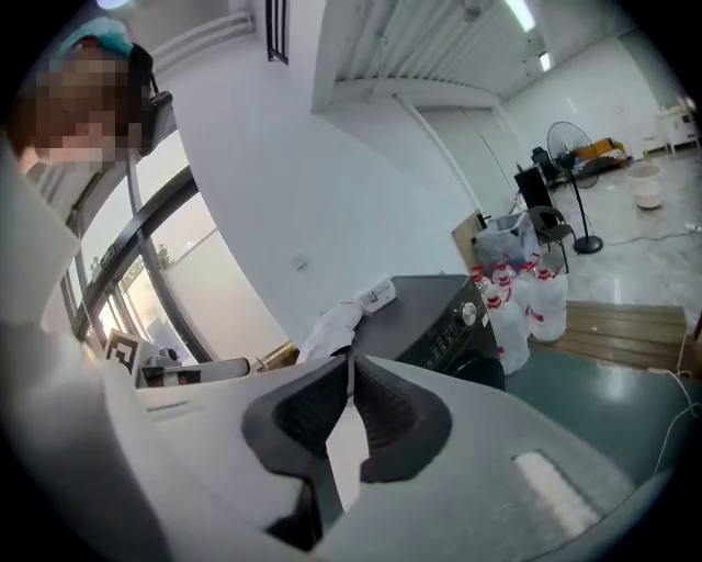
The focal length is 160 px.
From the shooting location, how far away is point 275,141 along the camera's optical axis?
107.8 centimetres

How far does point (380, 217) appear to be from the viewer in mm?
1272

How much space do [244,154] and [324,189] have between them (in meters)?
0.74

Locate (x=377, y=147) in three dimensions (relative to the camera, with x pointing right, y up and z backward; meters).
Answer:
(0.237, 1.146, -1.291)

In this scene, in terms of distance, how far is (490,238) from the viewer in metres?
1.29

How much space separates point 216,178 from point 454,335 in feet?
5.62

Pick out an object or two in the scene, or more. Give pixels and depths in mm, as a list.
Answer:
- round silver knob (468, 312): 390 mm
- crumpled white cloth (332, 328): 535 mm
- dark grey box-shaped washing machine (428, 301): 471 mm

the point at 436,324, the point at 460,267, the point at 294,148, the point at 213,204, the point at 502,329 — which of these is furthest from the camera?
the point at 460,267

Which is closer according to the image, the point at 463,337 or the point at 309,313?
the point at 463,337

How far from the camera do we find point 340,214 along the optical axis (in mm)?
1196

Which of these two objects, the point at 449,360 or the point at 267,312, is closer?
the point at 449,360

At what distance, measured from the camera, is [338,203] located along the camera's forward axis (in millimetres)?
1194

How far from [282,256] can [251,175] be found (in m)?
0.69

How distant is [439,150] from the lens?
1.49m

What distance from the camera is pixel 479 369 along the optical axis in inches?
14.83

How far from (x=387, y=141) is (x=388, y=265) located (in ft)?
3.93

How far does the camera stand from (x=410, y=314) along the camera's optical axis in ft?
1.54

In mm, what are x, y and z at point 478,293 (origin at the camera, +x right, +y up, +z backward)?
(387, -61, -434)
